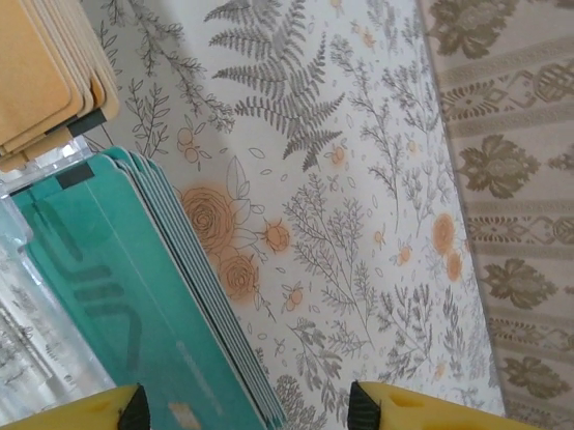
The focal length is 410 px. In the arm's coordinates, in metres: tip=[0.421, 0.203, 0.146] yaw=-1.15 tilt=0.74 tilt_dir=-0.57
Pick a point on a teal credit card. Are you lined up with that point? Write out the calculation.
Teal credit card: pixel (155, 326)
Where the gripper would land if lowered vertically: (208, 379)
Error right in the picture: about -0.010 m
Error up in the picture: about 0.014 m
Picture right, in the arm's axes = (cos(yaw), sin(yaw)) = (cos(-1.15), sin(-1.15)) = (0.408, -0.913)
Picture up, in the arm's axes = (-sin(yaw), cos(yaw)) = (0.913, 0.408)
Move = error right * picture right + error up * picture up = -0.010 * (0.408, -0.913) + 0.014 * (0.913, 0.408) = (0.009, 0.015) m
Goal = tip + move = (0.421, 0.203) + (0.009, 0.015) = (0.430, 0.218) m
Length of the move = sqrt(0.009^2 + 0.015^2) = 0.017 m
Lined up (within 0.02 m)? 0.017 < 0.02, so yes
